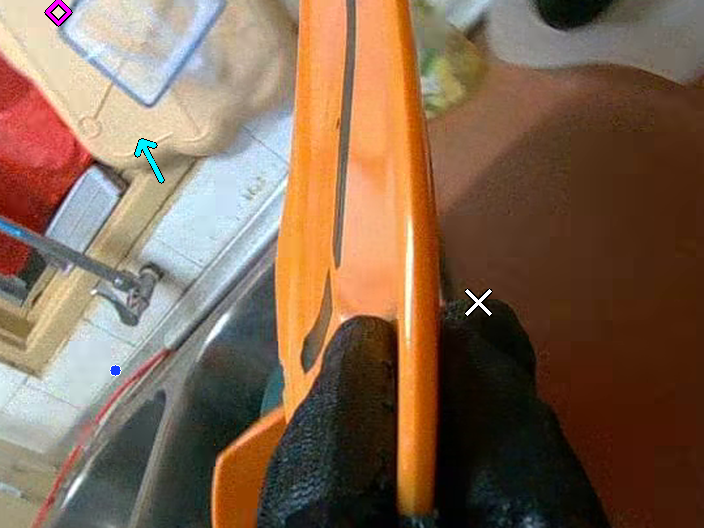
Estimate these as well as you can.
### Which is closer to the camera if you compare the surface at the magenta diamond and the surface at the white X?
That's the surface at the white X.

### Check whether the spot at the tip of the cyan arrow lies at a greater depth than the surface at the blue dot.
No

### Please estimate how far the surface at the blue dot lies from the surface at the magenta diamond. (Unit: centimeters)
I'd say 49.7 centimeters.

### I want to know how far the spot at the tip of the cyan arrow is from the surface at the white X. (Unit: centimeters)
~55.1 centimeters

